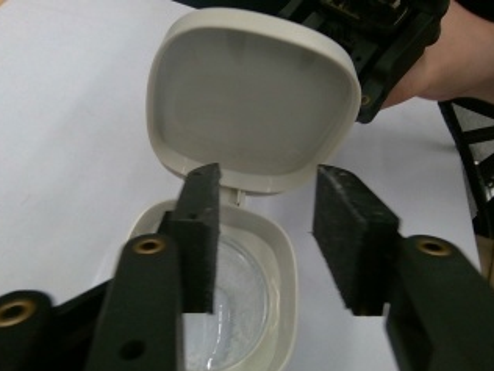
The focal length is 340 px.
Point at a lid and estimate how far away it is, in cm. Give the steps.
Pixel: (252, 102)
Edge pixels: (148, 78), (353, 124)
Apparent size = √((353 − 148)² + (124 − 78)²) = 210 px
True size ≈ 7.3 cm
Distance = focal length × true size / apparent size = 340 × 7.3 / 210 = 11.8 cm
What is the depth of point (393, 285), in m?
0.074
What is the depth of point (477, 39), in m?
0.212
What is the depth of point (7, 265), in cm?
21.6
